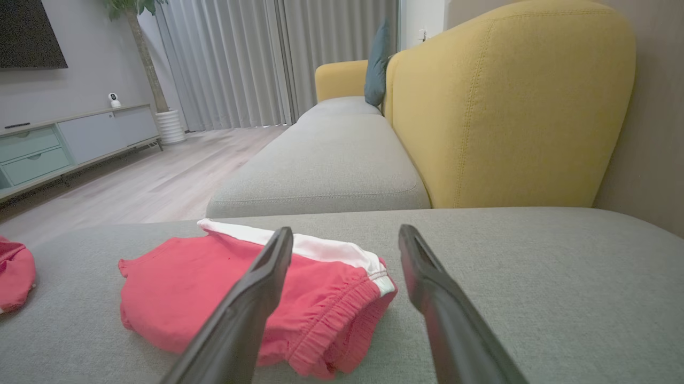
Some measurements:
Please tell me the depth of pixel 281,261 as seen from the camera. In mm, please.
It's 92 mm away.
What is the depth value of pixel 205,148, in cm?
About 278.8 cm.
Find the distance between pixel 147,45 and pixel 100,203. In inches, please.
My estimate is 99.7 in.
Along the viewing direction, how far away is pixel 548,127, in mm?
Depth: 452 mm.
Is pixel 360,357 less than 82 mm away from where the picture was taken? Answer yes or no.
no
